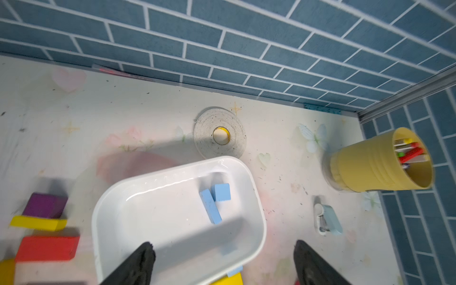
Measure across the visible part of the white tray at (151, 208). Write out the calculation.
True size: about 25.0 cm
Edges: (94, 248), (262, 208)
Size in the image = sqrt((262 - 94)^2 + (248 - 208)^2) = 173 px
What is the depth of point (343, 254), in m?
0.392
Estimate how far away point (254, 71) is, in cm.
36.4
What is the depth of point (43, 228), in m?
0.223
